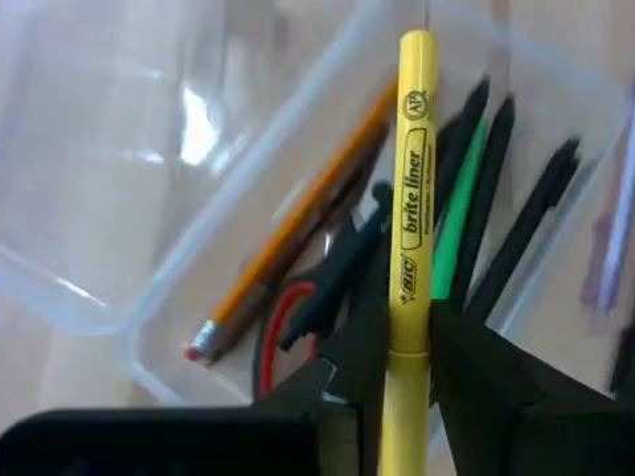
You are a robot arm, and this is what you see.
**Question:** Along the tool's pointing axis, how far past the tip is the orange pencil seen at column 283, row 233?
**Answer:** 11.5 centimeters.

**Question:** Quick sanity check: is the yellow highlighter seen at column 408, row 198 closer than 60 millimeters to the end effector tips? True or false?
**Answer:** True.

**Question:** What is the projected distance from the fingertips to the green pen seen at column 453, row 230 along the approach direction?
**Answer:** It's 10.3 centimeters.

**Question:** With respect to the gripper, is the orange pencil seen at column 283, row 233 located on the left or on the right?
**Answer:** The answer is left.

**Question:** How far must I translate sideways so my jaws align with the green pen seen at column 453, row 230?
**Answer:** That's 3.1 centimeters to the right.

